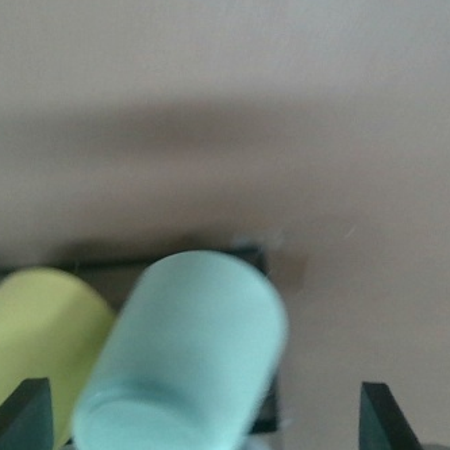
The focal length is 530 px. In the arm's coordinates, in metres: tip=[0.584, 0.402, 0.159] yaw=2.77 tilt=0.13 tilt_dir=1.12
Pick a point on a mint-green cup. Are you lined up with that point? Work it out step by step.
Mint-green cup: pixel (177, 397)
Spot straight below the gripper: (215, 353)
Gap right in the image ≈ -0.011 m
Gap up in the image ≈ -0.005 m
Image right, in the arm's axes = (cos(yaw), sin(yaw)) = (cos(2.77), sin(2.77)) = (-0.932, 0.363)
Image up, in the arm's axes = (-sin(yaw), cos(yaw)) = (-0.363, -0.932)
Move = gap right × image right + gap up × image up = -0.011 × (-0.932, 0.363) + (-0.005) × (-0.363, -0.932) = (0.012, 0.001) m
Target = tip + move = (0.584, 0.402) + (0.012, 0.001) = (0.596, 0.403) m
Distance to move = √(0.012² + 0.001²) = 0.012 m
Lined up (within 0.02 m)? 0.012 < 0.02, so yes
